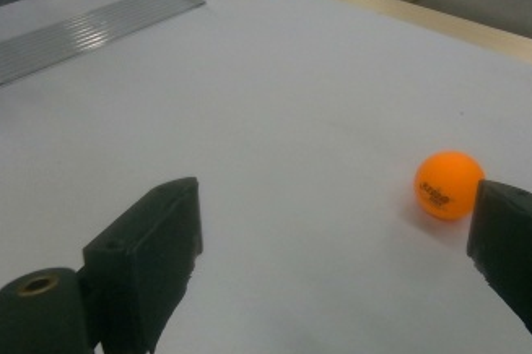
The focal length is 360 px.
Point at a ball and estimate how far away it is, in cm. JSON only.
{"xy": [448, 185], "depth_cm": 19.5}
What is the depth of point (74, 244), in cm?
21.4
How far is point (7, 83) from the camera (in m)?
0.34
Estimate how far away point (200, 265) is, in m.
0.20
